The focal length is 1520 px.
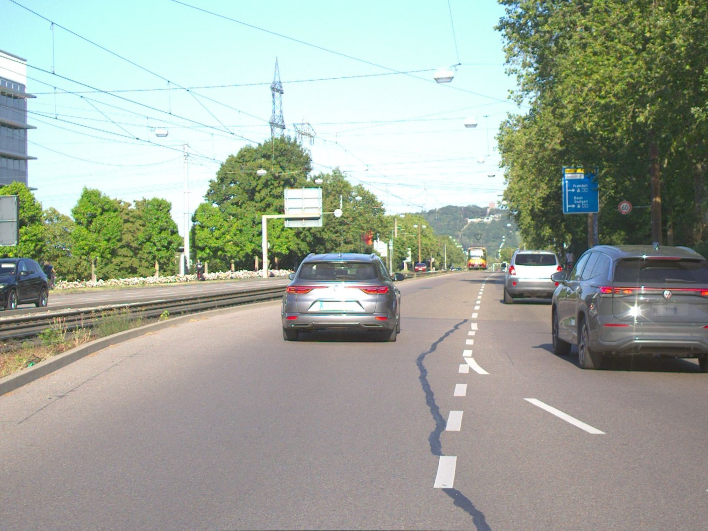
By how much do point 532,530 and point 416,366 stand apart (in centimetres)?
1135

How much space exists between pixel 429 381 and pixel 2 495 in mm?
8742

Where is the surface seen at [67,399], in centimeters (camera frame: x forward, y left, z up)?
(1482, 280, -131)

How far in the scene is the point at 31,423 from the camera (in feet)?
42.0

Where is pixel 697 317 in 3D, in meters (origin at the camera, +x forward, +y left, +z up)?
(18.43, -4.16, -0.62)

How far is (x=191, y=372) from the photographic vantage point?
1821cm

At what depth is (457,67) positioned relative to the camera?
52657mm

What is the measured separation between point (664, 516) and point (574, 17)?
2050 inches

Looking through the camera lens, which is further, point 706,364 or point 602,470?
point 706,364

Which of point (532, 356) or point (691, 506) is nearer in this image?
point (691, 506)

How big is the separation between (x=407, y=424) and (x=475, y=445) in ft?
4.91

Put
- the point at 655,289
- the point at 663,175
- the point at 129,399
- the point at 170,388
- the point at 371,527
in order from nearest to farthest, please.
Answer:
the point at 371,527 → the point at 129,399 → the point at 170,388 → the point at 655,289 → the point at 663,175

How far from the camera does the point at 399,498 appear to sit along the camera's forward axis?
9.33 m

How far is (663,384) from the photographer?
17994 millimetres

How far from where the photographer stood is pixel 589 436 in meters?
12.6

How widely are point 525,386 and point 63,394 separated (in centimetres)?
516

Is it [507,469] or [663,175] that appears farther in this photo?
[663,175]

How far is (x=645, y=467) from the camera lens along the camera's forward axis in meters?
10.9

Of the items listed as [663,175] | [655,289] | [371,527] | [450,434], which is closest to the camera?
[371,527]

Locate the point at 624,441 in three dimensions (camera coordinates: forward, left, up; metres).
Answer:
(12.23, -2.18, -1.41)

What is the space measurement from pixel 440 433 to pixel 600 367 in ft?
23.2

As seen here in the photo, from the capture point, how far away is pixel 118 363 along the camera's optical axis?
19558 millimetres

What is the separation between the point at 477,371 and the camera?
18936 millimetres
